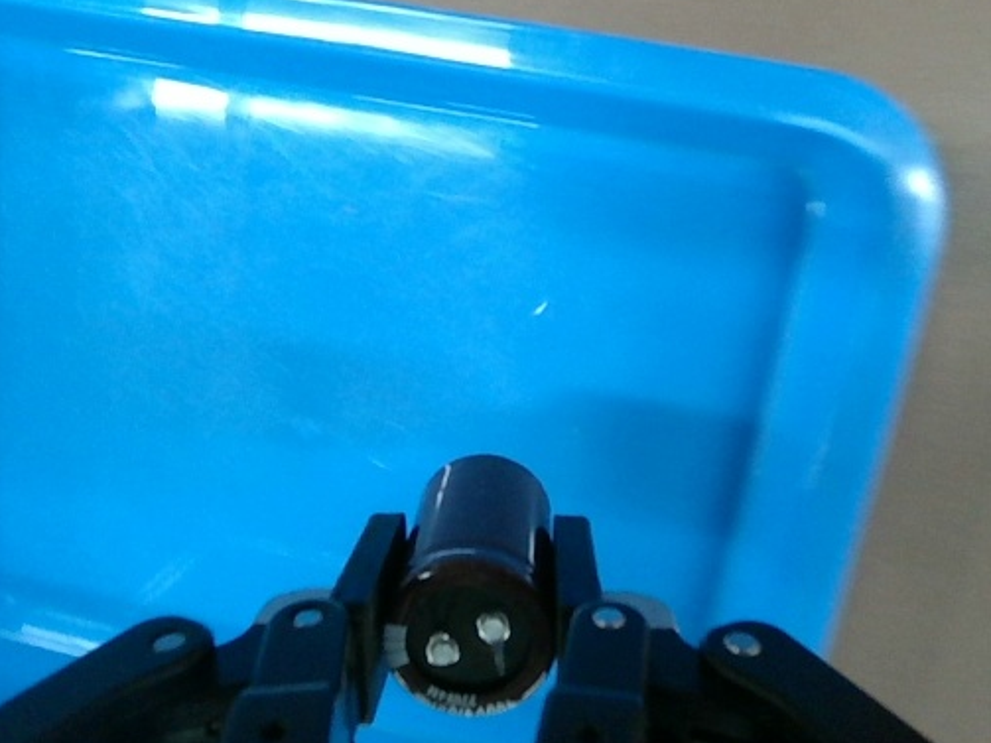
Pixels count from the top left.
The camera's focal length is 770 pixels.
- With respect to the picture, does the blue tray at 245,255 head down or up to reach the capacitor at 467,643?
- down
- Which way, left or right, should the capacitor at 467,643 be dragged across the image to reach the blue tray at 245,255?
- left
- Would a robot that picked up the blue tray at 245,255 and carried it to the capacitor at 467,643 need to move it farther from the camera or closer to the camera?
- closer
